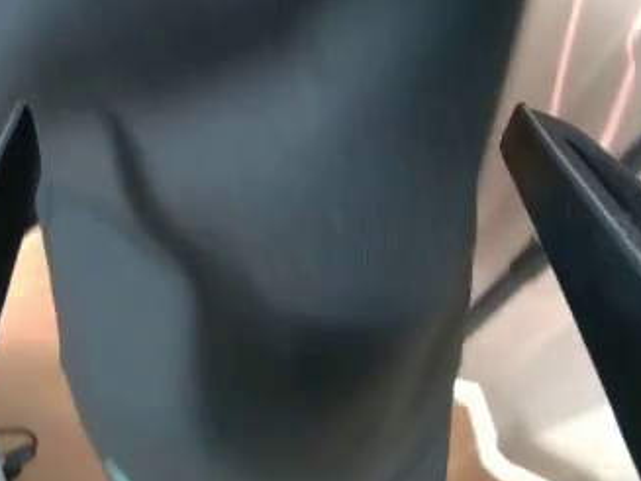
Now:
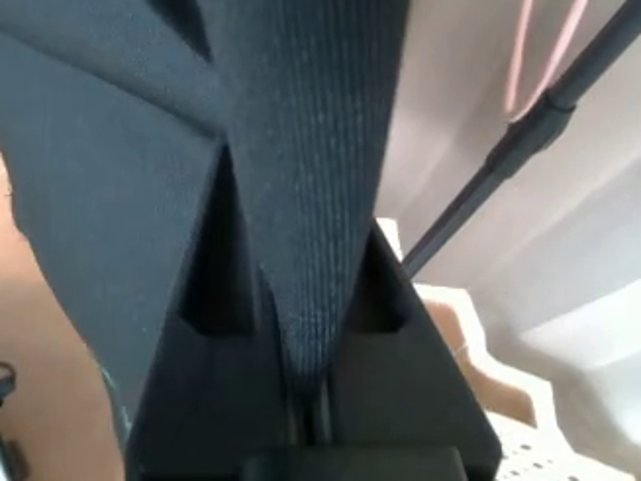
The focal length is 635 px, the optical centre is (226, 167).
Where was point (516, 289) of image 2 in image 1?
[531, 388]
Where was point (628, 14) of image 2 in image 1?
out of view
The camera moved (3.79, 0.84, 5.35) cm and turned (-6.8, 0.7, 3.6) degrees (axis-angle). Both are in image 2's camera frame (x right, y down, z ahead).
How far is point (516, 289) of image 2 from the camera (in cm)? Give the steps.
Same point in image 1: (531, 388)
Lens distortion: small
With the camera's turn undone = (531, 388) rotated by (6.8, -0.7, -3.6) degrees = (523, 287)
Disparity in x = 523 - 516 = 7 px, too small to triangulate
Estimated depth ≈ 104.0 cm
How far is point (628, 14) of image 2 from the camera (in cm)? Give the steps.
Same point in image 1: out of view, so can't triangulate
Estimated depth ≈ 39.4 cm
